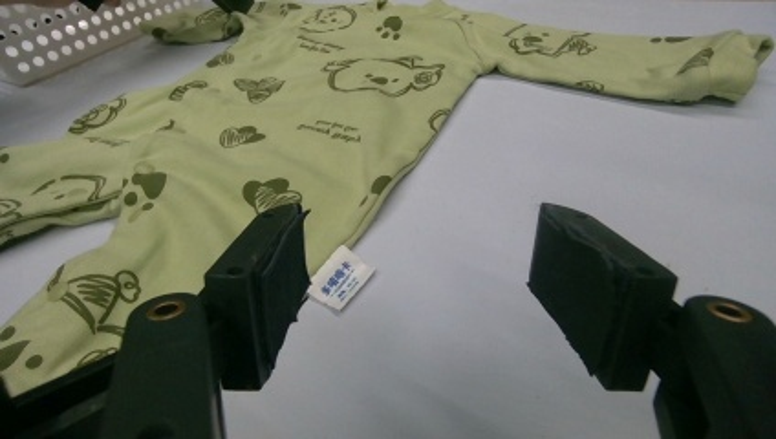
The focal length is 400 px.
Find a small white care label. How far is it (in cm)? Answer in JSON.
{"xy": [339, 277], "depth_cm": 16.9}
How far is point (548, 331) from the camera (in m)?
0.143
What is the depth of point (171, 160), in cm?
22.3
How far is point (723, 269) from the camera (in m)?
0.153
